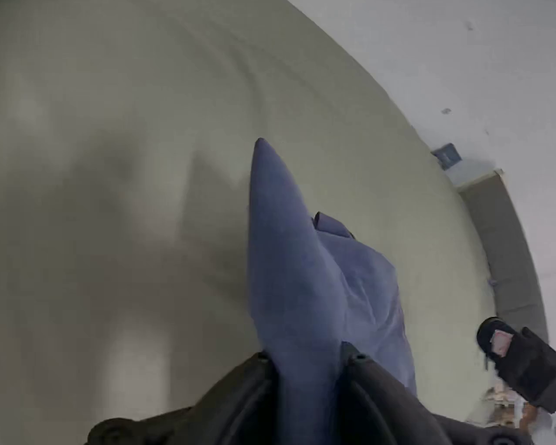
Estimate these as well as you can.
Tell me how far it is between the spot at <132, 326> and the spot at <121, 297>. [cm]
1.6 cm

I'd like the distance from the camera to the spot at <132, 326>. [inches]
4.3 in

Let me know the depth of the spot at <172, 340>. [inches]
4.7 in

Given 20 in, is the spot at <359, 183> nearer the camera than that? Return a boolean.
true

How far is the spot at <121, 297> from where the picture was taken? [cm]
11.2 cm

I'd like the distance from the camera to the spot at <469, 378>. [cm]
42.0 cm

